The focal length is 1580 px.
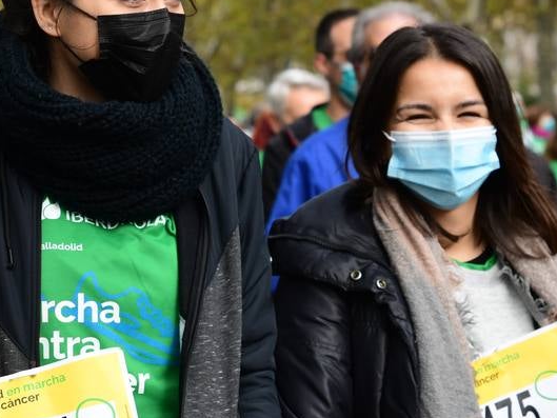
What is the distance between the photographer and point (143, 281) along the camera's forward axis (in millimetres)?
2559

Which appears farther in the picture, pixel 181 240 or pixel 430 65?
pixel 430 65

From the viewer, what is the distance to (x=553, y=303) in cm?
308

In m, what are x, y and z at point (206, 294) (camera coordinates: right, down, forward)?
(-0.12, 0.14, 2.56)

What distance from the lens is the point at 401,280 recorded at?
2927mm

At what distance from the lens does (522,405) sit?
2988 millimetres

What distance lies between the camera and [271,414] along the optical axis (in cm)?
269

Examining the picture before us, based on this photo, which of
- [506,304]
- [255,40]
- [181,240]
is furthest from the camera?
[255,40]

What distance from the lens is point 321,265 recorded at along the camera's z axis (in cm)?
294

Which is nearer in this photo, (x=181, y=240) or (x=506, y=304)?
(x=181, y=240)

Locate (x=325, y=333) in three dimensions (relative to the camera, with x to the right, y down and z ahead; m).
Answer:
(0.09, 0.23, 2.88)

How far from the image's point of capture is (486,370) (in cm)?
299

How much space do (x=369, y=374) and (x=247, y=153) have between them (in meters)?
0.47

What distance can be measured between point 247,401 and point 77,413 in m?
0.35

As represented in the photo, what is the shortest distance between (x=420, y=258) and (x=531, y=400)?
347 mm

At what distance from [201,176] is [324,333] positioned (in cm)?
46

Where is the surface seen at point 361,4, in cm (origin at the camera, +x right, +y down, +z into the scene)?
(191, -466, 3620)

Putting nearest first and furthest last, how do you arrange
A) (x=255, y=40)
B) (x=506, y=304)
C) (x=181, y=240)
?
(x=181, y=240), (x=506, y=304), (x=255, y=40)

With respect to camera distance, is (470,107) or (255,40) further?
(255,40)

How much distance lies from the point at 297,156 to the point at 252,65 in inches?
1491

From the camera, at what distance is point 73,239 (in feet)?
8.29

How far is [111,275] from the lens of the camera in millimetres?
2534

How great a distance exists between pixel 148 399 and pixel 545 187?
1.23 meters
